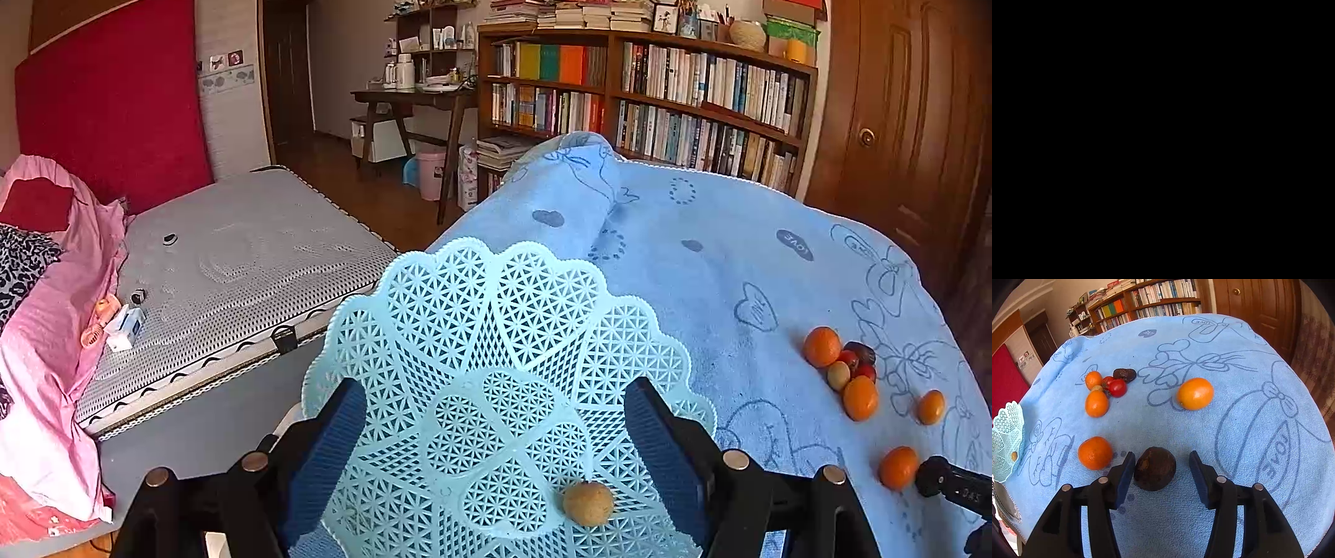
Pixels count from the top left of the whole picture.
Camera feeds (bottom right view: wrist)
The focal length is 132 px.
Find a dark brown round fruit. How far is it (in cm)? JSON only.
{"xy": [1155, 469], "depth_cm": 9.9}
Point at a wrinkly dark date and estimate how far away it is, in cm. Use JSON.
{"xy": [1124, 374], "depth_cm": 19.3}
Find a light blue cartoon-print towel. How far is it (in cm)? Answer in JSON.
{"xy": [1206, 429], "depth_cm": 13.7}
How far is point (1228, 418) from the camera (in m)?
0.139
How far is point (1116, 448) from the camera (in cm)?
14.5
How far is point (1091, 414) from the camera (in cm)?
16.8
